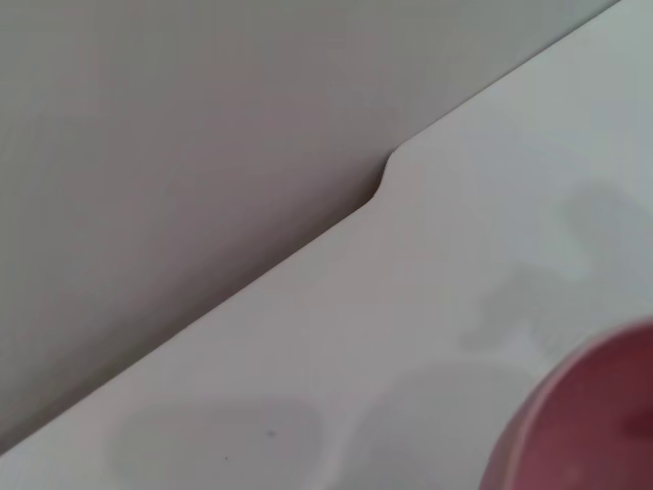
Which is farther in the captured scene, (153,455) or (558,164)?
(558,164)

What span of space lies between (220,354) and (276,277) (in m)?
0.060

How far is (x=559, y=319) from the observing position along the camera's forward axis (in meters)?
0.359

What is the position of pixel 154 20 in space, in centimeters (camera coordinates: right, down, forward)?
(-6.7, -8.8, 24.8)

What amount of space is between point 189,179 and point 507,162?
0.230 m

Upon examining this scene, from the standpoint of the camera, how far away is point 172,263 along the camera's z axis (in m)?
0.352

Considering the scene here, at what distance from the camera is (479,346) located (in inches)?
13.67

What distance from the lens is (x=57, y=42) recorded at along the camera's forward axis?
22.6 cm

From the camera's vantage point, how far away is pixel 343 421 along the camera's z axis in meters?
0.319

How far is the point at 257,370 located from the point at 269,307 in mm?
41

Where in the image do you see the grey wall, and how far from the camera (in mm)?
(183, 153), 304 mm

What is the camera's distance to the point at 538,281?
376mm

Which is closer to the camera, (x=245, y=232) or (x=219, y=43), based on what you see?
(x=219, y=43)

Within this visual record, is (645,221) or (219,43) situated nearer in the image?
(219,43)

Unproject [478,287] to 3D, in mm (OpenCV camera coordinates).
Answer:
(90, 25, 372)

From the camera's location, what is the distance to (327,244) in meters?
0.393

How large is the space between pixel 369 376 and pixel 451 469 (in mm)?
62

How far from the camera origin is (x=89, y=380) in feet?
1.203
